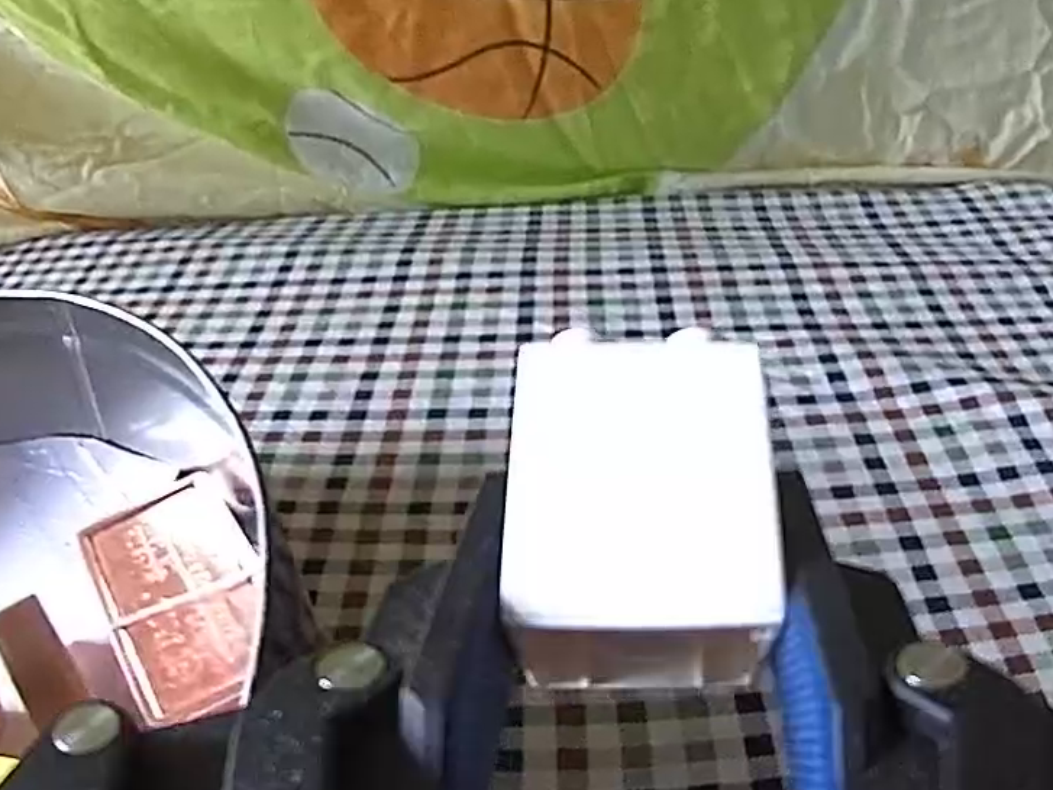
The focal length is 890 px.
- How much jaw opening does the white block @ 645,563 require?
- Just about 3.1 centimeters.
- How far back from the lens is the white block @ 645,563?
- Looks like 9.5 centimeters.
